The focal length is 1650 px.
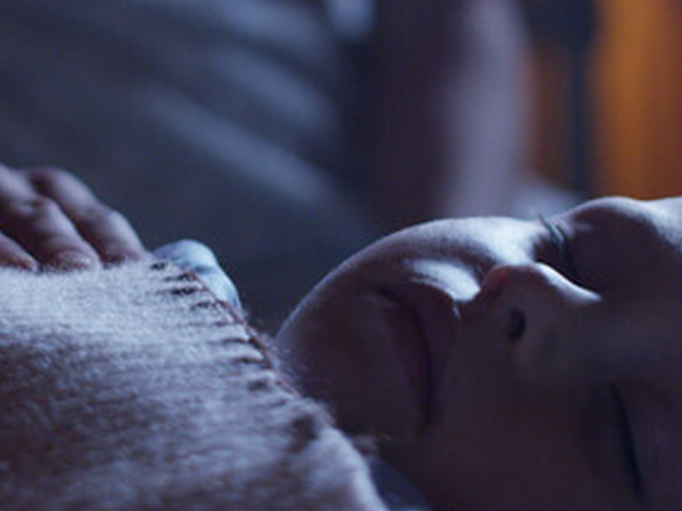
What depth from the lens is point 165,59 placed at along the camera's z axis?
103cm

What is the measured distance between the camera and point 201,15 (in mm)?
1035

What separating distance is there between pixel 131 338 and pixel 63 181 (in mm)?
196

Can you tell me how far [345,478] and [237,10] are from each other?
68 cm

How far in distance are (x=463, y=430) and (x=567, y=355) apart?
0.05 m

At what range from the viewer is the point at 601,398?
61 centimetres

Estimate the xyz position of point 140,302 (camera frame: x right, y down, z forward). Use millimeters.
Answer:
(-61, 14, 501)

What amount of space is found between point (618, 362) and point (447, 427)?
0.07 meters

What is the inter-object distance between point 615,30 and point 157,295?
2147 millimetres

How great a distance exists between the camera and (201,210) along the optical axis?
1.02 meters

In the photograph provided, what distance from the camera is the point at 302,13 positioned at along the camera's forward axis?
1104 mm

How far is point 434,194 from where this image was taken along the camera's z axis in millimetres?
1039

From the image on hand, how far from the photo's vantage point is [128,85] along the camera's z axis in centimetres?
102

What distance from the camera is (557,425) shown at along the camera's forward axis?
1.96 feet

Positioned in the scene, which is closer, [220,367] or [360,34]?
[220,367]

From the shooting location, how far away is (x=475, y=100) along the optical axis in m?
1.12

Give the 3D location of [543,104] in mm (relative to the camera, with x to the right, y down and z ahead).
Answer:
(296, -225, 2523)

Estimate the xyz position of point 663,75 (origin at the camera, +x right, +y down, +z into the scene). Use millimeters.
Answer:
(474, -268, 2543)

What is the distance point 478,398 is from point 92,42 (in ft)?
1.65
